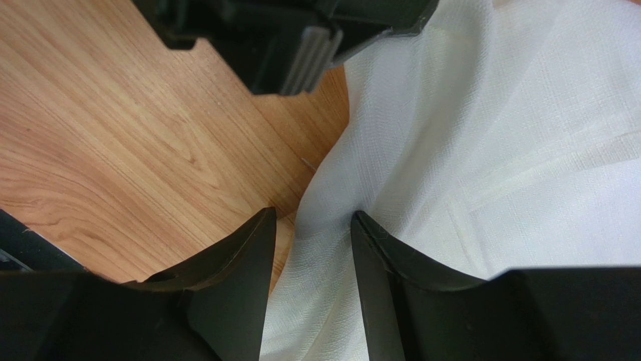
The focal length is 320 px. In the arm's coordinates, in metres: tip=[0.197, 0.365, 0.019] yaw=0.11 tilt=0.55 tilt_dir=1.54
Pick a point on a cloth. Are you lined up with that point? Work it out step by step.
Cloth: at (484, 156)
Where the gripper would land: (315, 216)
Error right in the image ≈ 0.077 m
Error up in the image ≈ 0.026 m
Image right, in the arm's axes = (cos(yaw), sin(yaw)) = (cos(0.11), sin(0.11)) = (0.994, 0.110)
Image up, in the arm's axes = (-sin(yaw), cos(yaw)) = (-0.110, 0.994)
Move = error right × image right + error up × image up = 0.077 × (0.994, 0.110) + 0.026 × (-0.110, 0.994) = (0.074, 0.034) m
New position = tip + move = (0.197, 0.365) + (0.074, 0.034) = (0.271, 0.399) m
Length of the move = √(0.074² + 0.034²) = 0.081 m
Lined up (within 0.02 m)? 0.081 ≥ 0.02, so no
